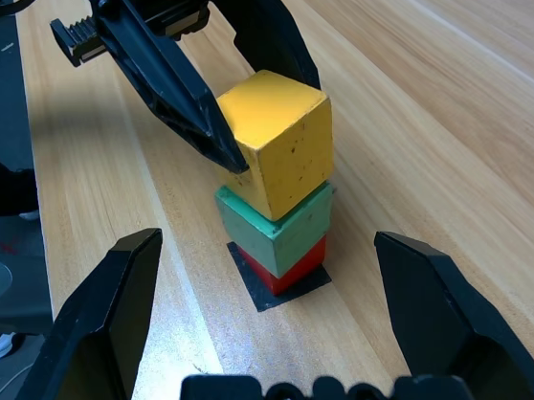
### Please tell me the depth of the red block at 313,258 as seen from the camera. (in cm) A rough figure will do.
The range from the camera to the red block at 313,258 is 22 centimeters.

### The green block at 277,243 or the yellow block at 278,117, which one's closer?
In this photo, of the yellow block at 278,117 and the green block at 277,243, the one closer to the camera is the yellow block.

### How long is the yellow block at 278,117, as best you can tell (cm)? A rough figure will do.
Judging from the image, the yellow block at 278,117 is about 6 centimeters long.

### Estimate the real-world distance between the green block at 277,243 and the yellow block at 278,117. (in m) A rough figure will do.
In the real scene, the green block at 277,243 and the yellow block at 278,117 are separated by 0.06 meters, point to point.

